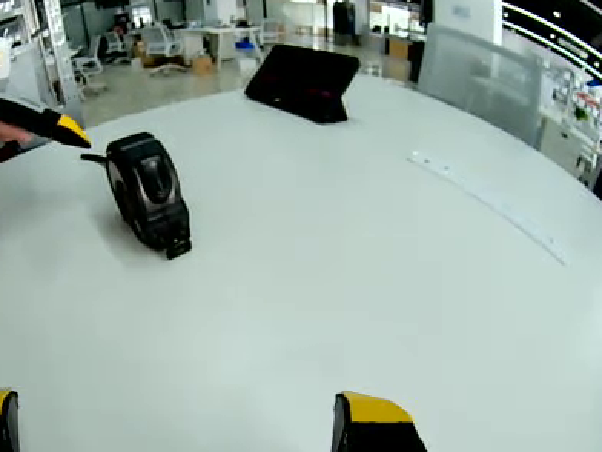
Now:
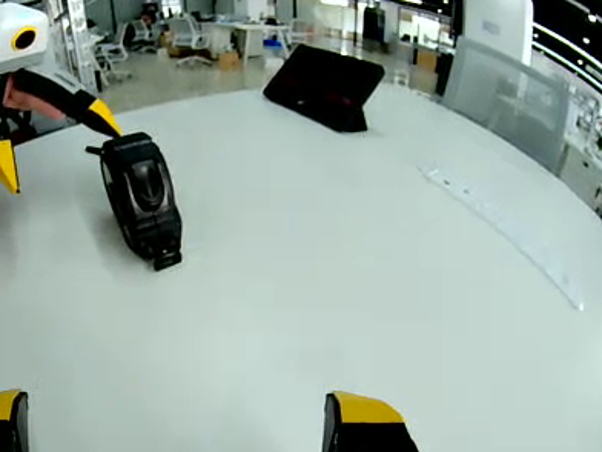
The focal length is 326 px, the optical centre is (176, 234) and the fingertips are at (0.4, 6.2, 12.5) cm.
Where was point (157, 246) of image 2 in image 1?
[168, 236]
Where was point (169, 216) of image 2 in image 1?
[177, 206]
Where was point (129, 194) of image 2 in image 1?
[140, 188]
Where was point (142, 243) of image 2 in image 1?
[153, 235]
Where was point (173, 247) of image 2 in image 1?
[183, 236]
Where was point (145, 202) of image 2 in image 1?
[154, 195]
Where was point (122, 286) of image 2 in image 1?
[132, 280]
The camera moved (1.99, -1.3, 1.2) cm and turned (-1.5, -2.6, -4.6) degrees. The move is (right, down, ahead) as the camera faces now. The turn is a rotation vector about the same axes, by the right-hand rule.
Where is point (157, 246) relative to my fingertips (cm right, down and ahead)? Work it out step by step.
Same point in image 1: (168, 236)
Lens distortion: small
With the camera's turn undone = (168, 236) rotated by (1.5, 2.6, 4.6) degrees = (183, 227)
Parallax in x = 183 - 157 = 26 px
Pixels from centre = 183 - 176 = 7 px
Depth = (focal length * move right - pixels from centre * move ahead) / parallax = (326 * 1.99 - 7 * 1.2) / 26 = (648.74 - 8.4) / 26 = 640.34 / 26 = 24.6 cm
Right of the camera = (x - centre x) * depth / focal length = (157 - 176) * 24.6 / 326 = -1.4 cm
Down from the camera = (y - centre y) * depth / focal length = (246 - 234) * 24.6 / 326 = 0.9 cm
Offset = (right, down, depth) - fingertips = (-1.4, 0.9, 24.6) - (0.4, 6.2, 12.5) = (-1.8, -5.3, 12.1) cm
Between the fingers? no
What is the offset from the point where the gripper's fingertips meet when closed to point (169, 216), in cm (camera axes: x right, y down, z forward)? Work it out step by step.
Same point in image 1: (177, 206)
Lens distortion: small
With the camera's turn undone = (177, 206) rotated by (1.5, 2.6, 4.6) degrees = (194, 198)
Parallax in x = 194 - 169 = 25 px
Pixels from centre = 194 - 176 = 18 px
Depth = (focal length * move right - pixels from centre * move ahead) / parallax = (326 * 1.99 - 18 * 1.2) / 25 = (648.74 - 21.6) / 25 = 627.14 / 25 = 25.1 cm
Right of the camera = (x - centre x) * depth / focal length = (169 - 176) * 25.1 / 326 = -0.5 cm
Down from the camera = (y - centre y) * depth / focal length = (216 - 234) * 25.1 / 326 = -1.4 cm
Offset = (right, down, depth) - fingertips = (-0.5, -1.4, 25.1) - (0.4, 6.2, 12.5) = (-0.9, -7.6, 12.6) cm
Between the fingers? no
